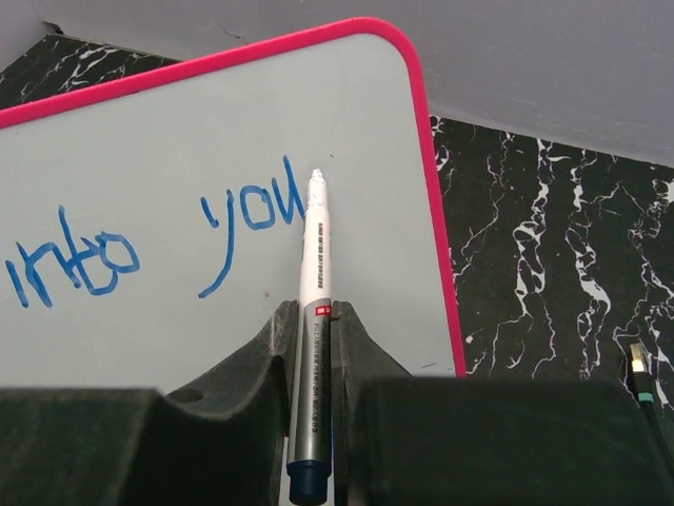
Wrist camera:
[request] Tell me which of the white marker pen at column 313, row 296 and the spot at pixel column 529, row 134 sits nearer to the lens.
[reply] The white marker pen at column 313, row 296.
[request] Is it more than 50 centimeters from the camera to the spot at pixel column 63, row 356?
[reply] No.
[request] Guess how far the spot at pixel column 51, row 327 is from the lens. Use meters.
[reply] About 0.200 meters.
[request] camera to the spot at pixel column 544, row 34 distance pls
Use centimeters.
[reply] About 42.5 centimeters.
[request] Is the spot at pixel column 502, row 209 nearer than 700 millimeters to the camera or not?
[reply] Yes.
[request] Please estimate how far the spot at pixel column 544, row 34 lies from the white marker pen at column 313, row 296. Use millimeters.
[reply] About 413 millimeters.
